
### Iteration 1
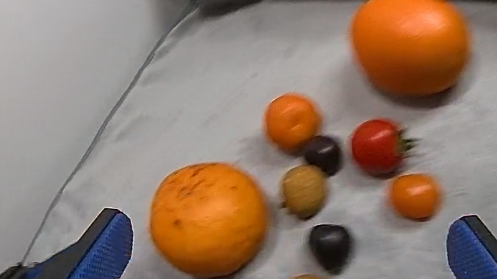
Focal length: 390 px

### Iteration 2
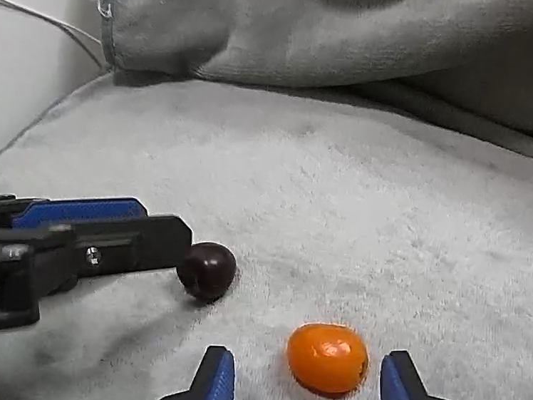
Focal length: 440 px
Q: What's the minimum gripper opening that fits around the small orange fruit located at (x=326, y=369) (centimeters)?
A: 2.8
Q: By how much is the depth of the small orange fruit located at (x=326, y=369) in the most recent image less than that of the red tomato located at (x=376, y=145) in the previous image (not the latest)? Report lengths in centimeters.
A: 6.6
